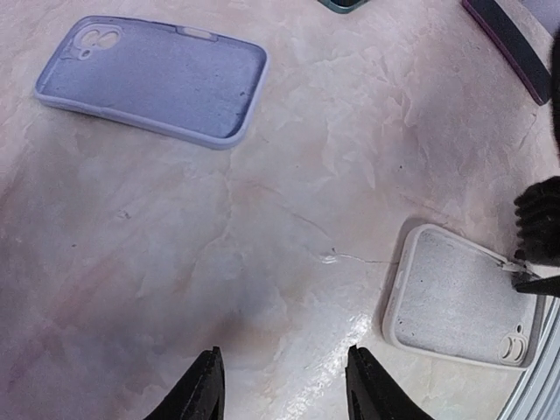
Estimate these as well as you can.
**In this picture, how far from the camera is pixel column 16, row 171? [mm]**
Approx. 145 millimetres.

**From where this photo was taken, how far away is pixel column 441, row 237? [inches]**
Approx. 7 inches.

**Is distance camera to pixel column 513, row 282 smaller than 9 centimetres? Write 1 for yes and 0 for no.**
0

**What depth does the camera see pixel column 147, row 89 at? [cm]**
Approx. 17 centimetres.

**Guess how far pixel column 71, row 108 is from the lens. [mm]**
Approx. 157 millimetres.

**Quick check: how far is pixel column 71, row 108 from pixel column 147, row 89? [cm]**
Approx. 5 centimetres.

